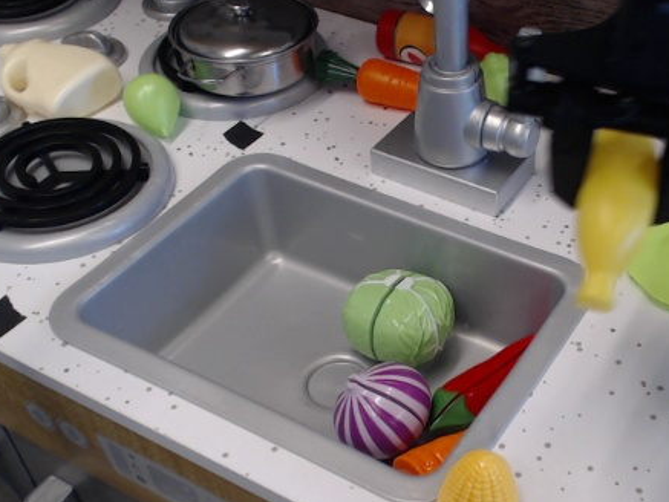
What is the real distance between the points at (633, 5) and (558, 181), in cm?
8.3
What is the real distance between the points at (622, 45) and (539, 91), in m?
0.04
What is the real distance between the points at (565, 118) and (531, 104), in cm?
1.7
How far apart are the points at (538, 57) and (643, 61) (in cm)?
3.8
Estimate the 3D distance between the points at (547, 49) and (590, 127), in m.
0.03
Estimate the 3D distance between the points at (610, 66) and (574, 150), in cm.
3.5
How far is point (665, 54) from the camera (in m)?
0.32
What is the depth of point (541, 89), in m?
0.35
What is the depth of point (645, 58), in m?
0.32
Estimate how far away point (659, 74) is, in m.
0.32
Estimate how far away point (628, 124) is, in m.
0.35
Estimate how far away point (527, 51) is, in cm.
33.4
